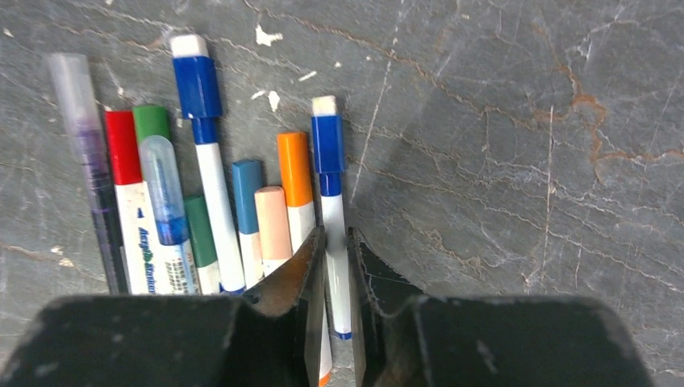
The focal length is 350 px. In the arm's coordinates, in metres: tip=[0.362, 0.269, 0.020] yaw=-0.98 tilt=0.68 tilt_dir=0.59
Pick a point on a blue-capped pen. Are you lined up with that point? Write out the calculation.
Blue-capped pen: pixel (331, 206)
Where the gripper would land if lowered straight down: (336, 233)
Gap right in the picture: about -0.002 m
Gap up in the picture: about 0.012 m
Picture right, in the arm's axes = (cos(yaw), sin(yaw)) = (cos(-0.98), sin(-0.98)) = (0.557, -0.830)
Picture up, in the arm's axes = (-sin(yaw), cos(yaw)) = (0.830, 0.557)
Move = gap right * picture right + gap up * picture up = -0.002 * (0.557, -0.830) + 0.012 * (0.830, 0.557) = (0.009, 0.008) m
New position = tip + move = (0.362, 0.269) + (0.009, 0.008) = (0.371, 0.277) m
Length of the move = sqrt(0.009^2 + 0.008^2) = 0.012 m
Lined up (within 0.02 m)? 0.012 < 0.02, so yes
